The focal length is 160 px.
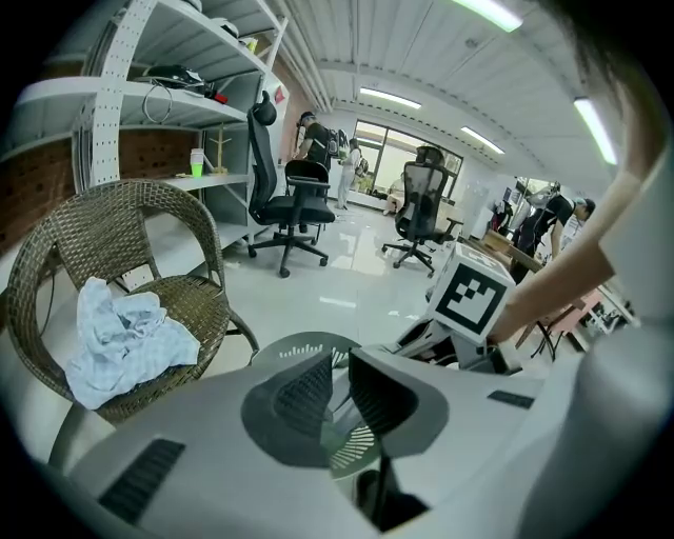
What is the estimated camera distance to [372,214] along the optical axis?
3706mm

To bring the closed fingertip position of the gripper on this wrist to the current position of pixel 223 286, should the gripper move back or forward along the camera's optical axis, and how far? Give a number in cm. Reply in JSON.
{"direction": "forward", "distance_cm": 24.8}

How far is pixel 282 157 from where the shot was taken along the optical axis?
2.592 metres

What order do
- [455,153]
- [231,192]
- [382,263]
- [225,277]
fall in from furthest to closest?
1. [455,153]
2. [382,263]
3. [231,192]
4. [225,277]

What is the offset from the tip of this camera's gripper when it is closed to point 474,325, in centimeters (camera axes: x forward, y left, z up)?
(0.2, -11.8, 0.5)

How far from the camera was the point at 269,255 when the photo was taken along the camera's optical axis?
1273mm

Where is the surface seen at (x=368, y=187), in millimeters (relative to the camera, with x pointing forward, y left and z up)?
(4534, -1028, 2628)

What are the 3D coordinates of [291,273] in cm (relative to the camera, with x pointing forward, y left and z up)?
(113.7, 31.8, -0.5)

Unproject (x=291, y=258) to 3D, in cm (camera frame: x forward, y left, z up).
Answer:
(130.1, 36.5, 11.8)

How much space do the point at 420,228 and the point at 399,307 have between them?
77.7cm

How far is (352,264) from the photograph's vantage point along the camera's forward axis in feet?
4.603

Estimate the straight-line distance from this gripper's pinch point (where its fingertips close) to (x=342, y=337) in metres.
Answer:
0.330

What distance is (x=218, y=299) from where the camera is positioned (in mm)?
324

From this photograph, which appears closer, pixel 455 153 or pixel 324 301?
pixel 324 301

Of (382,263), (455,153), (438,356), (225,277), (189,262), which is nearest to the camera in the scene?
(438,356)

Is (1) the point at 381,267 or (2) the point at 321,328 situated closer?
(2) the point at 321,328

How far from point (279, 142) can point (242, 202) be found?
76.0 cm

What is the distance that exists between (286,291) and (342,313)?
1.222 ft

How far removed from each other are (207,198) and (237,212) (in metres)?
0.396

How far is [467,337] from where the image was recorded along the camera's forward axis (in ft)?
0.382

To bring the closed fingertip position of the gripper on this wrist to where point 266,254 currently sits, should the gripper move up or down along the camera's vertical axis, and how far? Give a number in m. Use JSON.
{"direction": "up", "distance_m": 0.209}

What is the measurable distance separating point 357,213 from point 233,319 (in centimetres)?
351.9

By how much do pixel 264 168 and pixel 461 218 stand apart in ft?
9.337

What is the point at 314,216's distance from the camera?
3.206 feet

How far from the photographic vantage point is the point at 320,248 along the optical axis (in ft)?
5.091

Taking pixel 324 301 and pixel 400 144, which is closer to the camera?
pixel 324 301

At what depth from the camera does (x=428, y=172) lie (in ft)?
3.483
